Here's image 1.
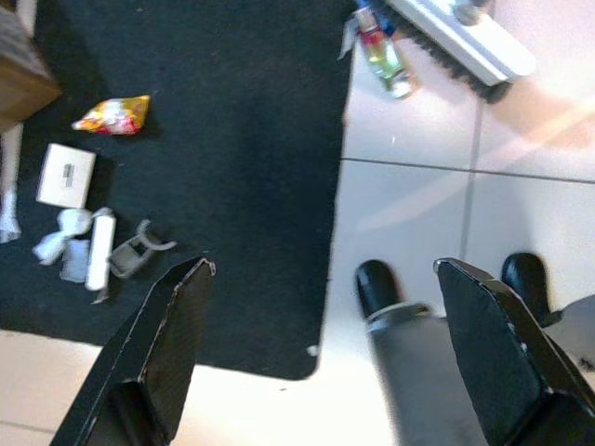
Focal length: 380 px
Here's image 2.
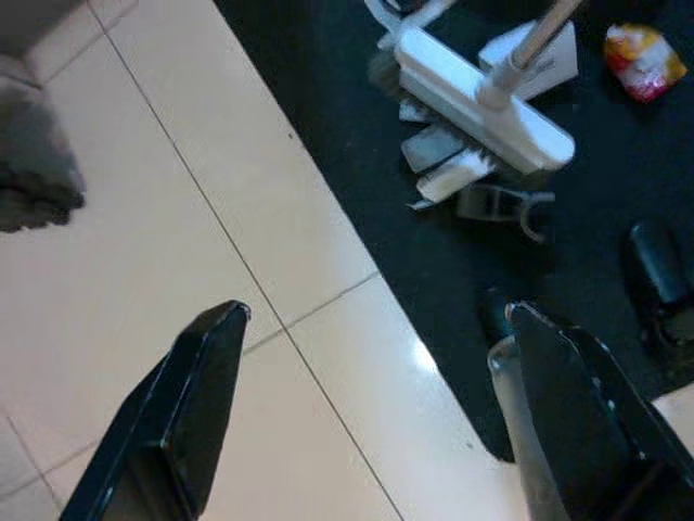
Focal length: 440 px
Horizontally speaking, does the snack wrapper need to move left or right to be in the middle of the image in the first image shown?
right
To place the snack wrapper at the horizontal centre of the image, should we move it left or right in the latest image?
left
